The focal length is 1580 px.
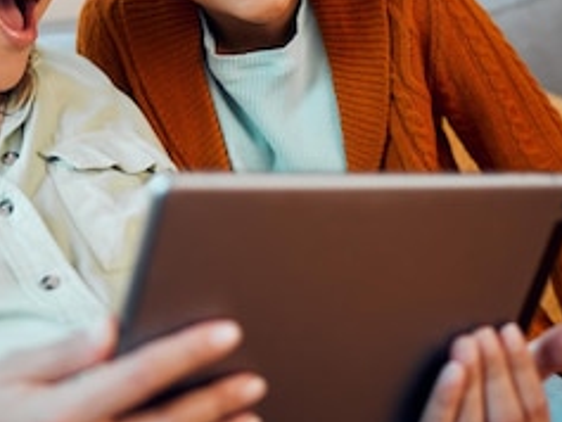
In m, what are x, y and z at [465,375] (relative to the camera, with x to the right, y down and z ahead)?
(0.12, 0.10, 1.01)

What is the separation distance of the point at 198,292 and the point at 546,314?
2.84 feet

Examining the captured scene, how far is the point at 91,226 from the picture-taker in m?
1.26

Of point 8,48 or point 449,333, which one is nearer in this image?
point 449,333

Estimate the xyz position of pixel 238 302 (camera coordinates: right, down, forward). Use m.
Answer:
(-0.02, 0.05, 0.91)

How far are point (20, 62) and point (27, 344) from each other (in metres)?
0.33

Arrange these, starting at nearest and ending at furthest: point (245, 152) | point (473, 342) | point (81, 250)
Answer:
point (473, 342) < point (81, 250) < point (245, 152)

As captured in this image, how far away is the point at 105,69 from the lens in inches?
64.2

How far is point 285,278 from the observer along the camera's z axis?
92 centimetres

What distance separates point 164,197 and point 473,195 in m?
0.21

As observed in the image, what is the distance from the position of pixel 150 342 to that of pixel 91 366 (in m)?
0.04

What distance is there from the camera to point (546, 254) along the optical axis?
1.03 m

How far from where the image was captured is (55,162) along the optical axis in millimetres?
1310

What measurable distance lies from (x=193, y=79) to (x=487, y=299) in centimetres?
64

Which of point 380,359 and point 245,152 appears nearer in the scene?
point 380,359

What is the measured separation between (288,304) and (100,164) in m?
0.42

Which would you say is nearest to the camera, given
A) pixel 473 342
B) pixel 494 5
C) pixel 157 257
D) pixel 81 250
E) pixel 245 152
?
pixel 157 257

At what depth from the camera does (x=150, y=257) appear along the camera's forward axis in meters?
0.85

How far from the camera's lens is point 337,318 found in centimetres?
96

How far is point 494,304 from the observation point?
40.2 inches

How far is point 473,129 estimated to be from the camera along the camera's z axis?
1.59 m

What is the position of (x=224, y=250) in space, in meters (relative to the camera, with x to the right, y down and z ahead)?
(-0.03, 0.02, 0.88)

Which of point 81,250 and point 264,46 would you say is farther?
point 264,46
